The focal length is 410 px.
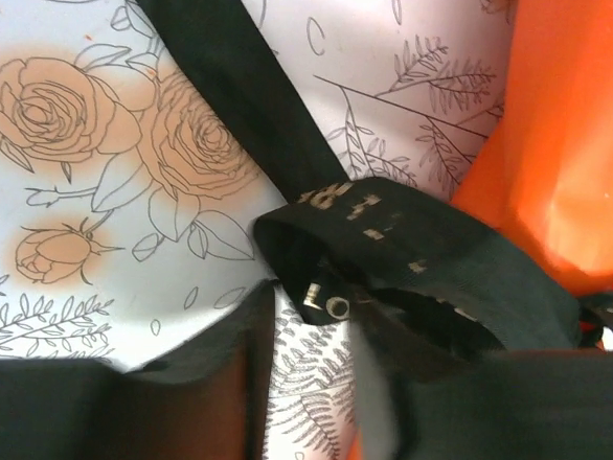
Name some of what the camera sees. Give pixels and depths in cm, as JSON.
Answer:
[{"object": "paper", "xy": [75, 196], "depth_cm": 11.5}]

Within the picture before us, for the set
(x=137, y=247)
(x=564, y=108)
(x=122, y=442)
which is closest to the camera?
(x=122, y=442)

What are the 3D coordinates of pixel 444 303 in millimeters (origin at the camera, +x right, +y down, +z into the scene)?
(39, 21, 116)

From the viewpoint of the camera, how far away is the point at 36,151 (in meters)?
0.107

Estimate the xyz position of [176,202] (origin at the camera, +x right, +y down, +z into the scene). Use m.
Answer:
(-0.040, -0.009, 0.127)

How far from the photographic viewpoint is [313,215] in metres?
0.132

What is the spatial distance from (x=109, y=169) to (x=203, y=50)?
0.140ft

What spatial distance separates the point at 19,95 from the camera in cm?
10.2

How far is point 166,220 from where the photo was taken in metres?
0.128

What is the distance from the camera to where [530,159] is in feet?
0.366

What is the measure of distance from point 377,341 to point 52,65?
0.356ft

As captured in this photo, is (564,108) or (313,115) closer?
(564,108)

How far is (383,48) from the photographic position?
138 millimetres

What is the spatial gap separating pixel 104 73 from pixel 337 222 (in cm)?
7.6

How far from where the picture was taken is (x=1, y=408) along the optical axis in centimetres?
3.4

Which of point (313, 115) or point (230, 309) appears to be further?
point (313, 115)

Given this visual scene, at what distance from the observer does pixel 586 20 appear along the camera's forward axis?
0.097 meters

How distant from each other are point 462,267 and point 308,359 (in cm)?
8.7
